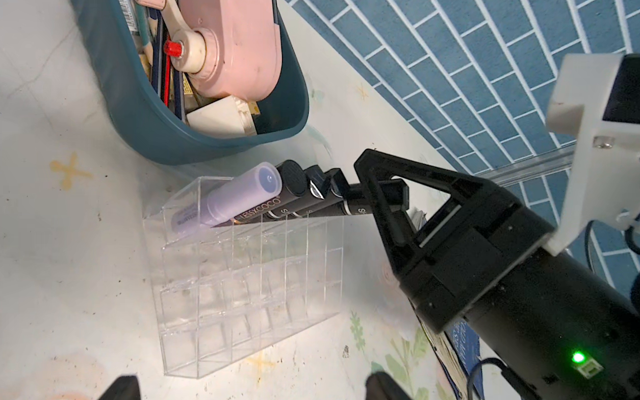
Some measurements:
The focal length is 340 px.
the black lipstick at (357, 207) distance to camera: 0.221 m.
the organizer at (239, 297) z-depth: 0.259 m.
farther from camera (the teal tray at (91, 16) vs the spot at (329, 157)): The spot at (329, 157).
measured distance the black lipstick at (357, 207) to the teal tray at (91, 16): 0.197 m.
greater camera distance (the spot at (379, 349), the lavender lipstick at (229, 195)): The spot at (379, 349).
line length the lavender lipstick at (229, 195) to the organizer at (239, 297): 0.116 m.
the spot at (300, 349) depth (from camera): 0.302 m.
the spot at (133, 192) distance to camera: 0.209 m.
